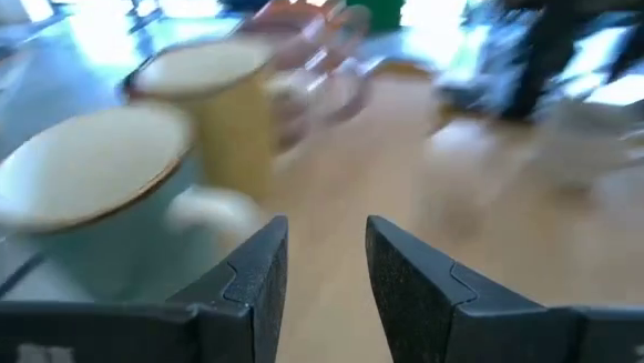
The white mug at (90, 185) lies roughly 12.1 centimeters from the fingertips.
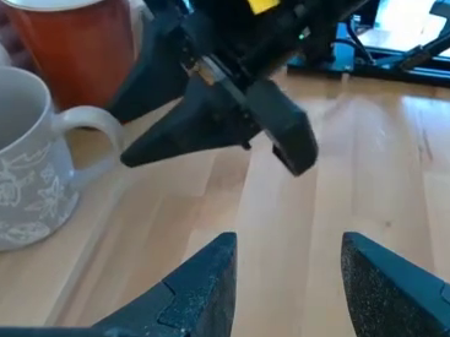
The red-orange mug lies roughly 24.8 centimeters from the fingertips.
